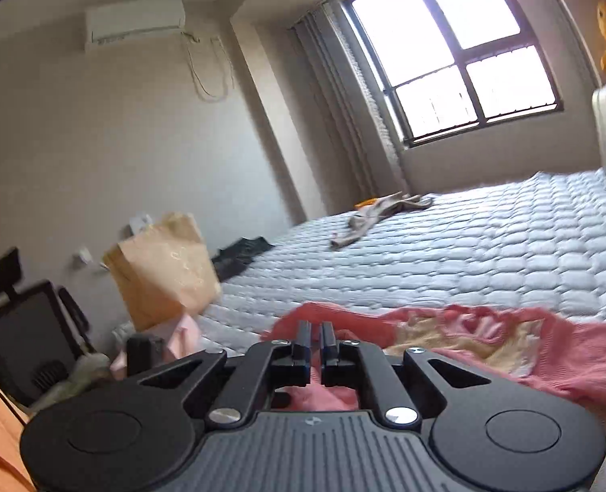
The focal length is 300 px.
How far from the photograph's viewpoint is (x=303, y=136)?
93.05 inches

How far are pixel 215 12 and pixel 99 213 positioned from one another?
6.190 feet

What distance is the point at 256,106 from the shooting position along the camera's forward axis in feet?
6.85

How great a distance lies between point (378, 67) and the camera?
214.7 cm

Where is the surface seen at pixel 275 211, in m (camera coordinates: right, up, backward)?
(-0.200, 0.250, -2.153)

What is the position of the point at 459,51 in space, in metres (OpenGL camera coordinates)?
(1.130, 1.450, -1.638)

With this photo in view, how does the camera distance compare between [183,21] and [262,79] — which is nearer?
[183,21]

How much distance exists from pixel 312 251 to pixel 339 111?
5.474 ft

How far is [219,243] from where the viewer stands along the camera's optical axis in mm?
1869

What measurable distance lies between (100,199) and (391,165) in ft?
6.83

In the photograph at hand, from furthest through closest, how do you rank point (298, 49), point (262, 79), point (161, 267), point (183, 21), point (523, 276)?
point (298, 49), point (262, 79), point (183, 21), point (161, 267), point (523, 276)

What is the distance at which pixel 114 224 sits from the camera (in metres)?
1.47

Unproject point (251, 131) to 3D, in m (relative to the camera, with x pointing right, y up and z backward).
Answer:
(-0.385, 0.847, -2.078)

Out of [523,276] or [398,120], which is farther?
[398,120]

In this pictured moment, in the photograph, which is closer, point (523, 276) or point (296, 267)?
point (523, 276)

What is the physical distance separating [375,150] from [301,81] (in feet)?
3.05

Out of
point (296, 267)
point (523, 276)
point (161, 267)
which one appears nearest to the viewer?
point (523, 276)

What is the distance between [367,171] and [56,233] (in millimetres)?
2329

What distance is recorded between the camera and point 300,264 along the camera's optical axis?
44.42 inches

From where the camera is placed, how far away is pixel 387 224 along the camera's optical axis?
117.5 cm

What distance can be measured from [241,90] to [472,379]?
238.6 cm

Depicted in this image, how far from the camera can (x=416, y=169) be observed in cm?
223.2

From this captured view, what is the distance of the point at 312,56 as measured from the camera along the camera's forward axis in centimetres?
233.2
